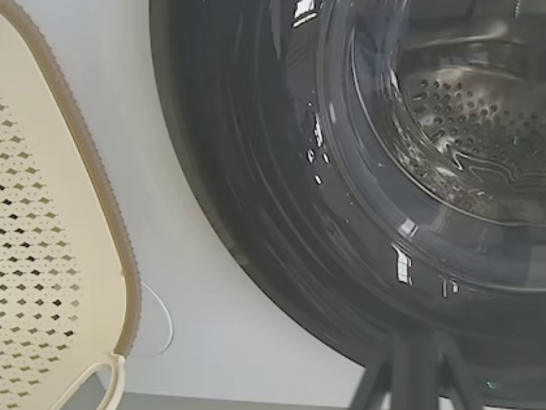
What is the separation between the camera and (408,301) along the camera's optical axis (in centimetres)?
43.3

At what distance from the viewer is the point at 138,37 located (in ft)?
1.452

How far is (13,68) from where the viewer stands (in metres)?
0.449

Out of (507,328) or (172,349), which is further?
(172,349)

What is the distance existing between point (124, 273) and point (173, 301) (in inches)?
2.12

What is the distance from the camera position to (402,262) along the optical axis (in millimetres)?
441

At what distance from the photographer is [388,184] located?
17.66 inches

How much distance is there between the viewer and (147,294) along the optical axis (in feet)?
1.842

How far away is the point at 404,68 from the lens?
41.0 cm

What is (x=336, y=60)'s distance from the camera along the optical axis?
0.415 meters

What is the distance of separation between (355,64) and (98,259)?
0.810 feet

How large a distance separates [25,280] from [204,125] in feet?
0.713

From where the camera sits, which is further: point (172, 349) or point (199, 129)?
point (172, 349)

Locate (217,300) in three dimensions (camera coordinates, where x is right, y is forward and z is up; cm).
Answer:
(-4.2, 53.8, -7.8)

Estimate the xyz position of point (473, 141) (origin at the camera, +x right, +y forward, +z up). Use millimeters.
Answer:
(134, 414, 44)

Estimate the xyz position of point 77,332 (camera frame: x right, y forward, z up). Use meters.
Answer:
(-0.142, 0.519, -0.096)

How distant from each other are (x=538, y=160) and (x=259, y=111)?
18.4 centimetres

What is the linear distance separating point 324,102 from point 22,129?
0.676 ft

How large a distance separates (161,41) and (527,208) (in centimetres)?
25.7

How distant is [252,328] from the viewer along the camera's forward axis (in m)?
0.540
